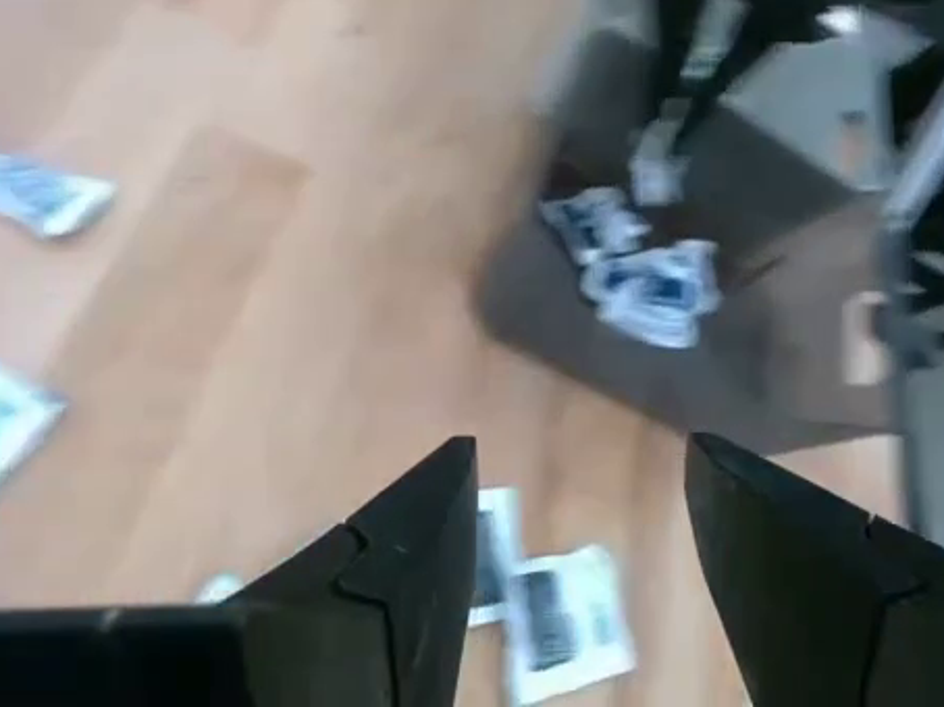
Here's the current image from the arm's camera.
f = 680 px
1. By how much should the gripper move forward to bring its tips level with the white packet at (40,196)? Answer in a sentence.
In the gripper's forward direction, the gap from the tips to the white packet at (40,196) measures 0.149 m.
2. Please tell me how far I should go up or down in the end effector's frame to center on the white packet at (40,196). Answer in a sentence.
The gripper's vertical error to the white packet at (40,196), expressed in its own frame, is 0.022 m up.
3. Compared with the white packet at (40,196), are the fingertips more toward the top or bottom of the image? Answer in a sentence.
The fingertips are closer to the bottom edge than the white packet at (40,196).
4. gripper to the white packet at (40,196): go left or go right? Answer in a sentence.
With respect to the fingers, the white packet at (40,196) is located on the left.
